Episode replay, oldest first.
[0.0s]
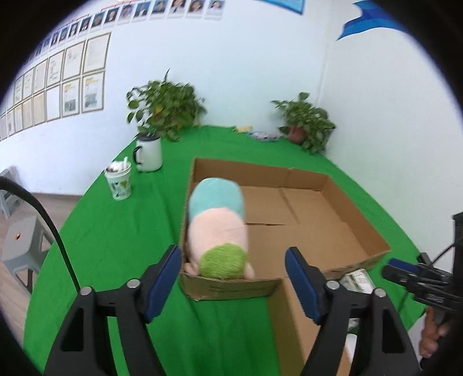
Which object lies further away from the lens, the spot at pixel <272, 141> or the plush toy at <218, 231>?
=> spot at pixel <272, 141>
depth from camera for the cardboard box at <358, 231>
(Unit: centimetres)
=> 40.0
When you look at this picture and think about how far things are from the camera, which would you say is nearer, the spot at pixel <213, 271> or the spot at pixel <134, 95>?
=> spot at pixel <213, 271>
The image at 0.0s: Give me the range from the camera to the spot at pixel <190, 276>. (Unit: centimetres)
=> 19.6
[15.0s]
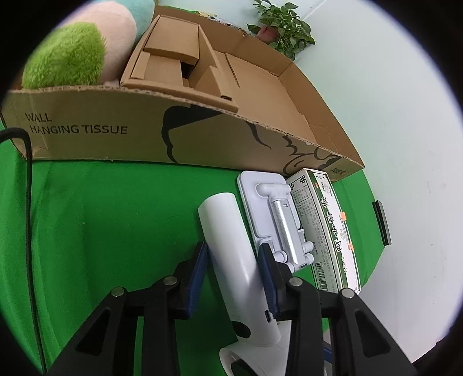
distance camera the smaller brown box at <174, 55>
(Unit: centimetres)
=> 14.7
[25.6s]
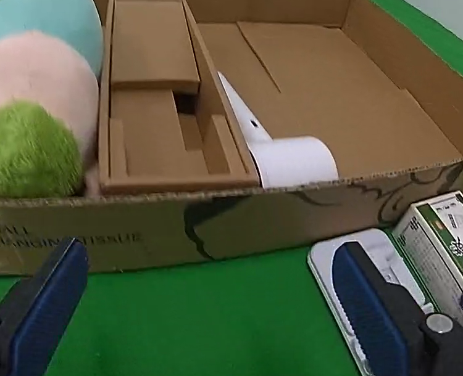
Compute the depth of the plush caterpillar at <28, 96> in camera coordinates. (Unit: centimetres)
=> 15.8
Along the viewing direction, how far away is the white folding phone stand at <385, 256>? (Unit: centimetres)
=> 23.5
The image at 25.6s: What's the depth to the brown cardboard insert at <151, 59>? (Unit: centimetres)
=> 29.0
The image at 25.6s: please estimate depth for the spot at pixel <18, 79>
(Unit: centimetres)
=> 16.1
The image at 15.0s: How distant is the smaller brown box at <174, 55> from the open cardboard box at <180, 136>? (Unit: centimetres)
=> 13.6
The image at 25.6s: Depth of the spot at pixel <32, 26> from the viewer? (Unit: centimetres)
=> 18.9
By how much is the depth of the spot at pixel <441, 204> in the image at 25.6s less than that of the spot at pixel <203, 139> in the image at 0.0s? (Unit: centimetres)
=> 63.5
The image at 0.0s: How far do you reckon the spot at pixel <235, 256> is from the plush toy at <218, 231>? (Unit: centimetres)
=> 3.9
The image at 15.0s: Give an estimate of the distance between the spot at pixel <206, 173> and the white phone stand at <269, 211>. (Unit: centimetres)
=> 6.9
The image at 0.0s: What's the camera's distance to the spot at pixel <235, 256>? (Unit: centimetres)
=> 21.0
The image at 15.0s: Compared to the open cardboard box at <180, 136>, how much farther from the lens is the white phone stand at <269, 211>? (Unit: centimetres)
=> 5.5
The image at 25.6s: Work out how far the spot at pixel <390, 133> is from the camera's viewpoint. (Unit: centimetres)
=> 35.8
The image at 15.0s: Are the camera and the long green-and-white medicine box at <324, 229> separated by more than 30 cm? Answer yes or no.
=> no
